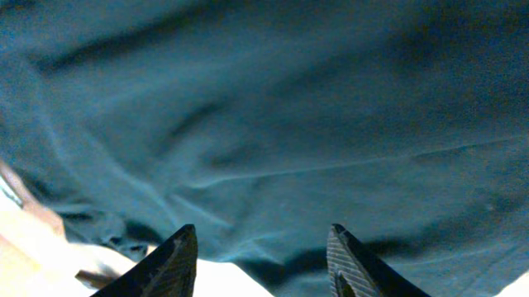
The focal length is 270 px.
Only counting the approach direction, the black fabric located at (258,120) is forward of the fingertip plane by 4 inches.
